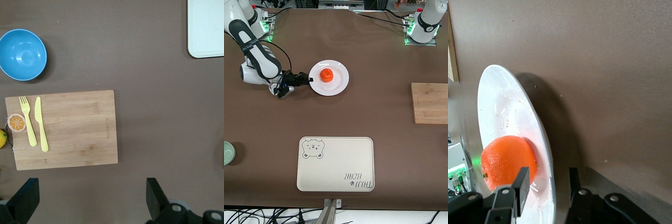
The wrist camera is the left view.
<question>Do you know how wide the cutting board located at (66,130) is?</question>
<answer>I'd estimate 23.7 cm.</answer>
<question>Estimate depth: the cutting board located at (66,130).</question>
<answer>The camera is 56.7 cm from the cutting board located at (66,130).</answer>
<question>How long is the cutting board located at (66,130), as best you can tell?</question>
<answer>I make the cutting board located at (66,130) about 34.1 cm.</answer>
